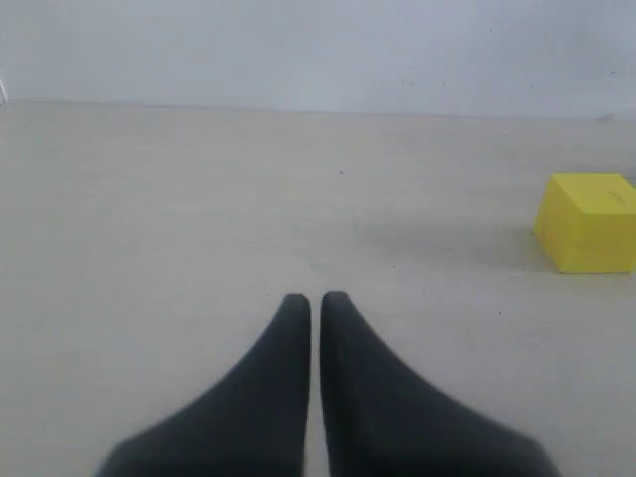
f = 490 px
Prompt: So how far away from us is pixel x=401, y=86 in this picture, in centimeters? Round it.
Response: 64 cm.

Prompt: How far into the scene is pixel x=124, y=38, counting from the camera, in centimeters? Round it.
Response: The depth is 62 cm.

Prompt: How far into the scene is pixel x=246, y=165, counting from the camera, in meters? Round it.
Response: About 0.53 m.

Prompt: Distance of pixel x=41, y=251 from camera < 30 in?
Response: yes

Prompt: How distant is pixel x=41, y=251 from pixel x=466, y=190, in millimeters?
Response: My estimate is 399 mm.

